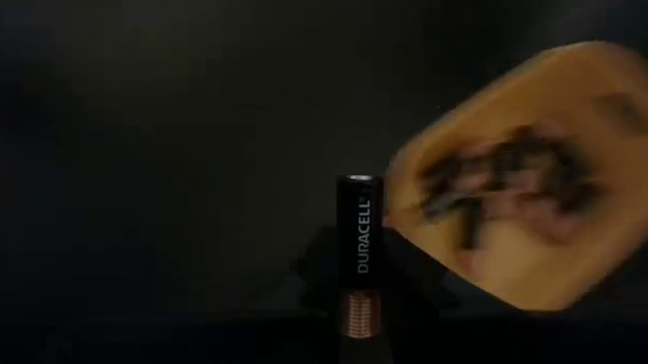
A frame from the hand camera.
Give me the depth of the point at (27, 49).
Answer: approx. 220 mm
Work out how far the point at (42, 29) is from the camera's viewpoint.
Answer: approx. 224 mm
I need the actual distance from the point at (42, 29) to the point at (493, 58), not the on-screen one.
Answer: approx. 316 mm
What's the z-distance of the point at (493, 58) from the camera?
Answer: approx. 250 mm
Please tell me the depth of the point at (523, 252) as seen from the camera.
Answer: approx. 210 mm
Which sits in front relative to the camera, the point at (557, 78) or the point at (228, 20)?
Answer: the point at (557, 78)
the depth at the point at (27, 194)?
Answer: approx. 199 mm
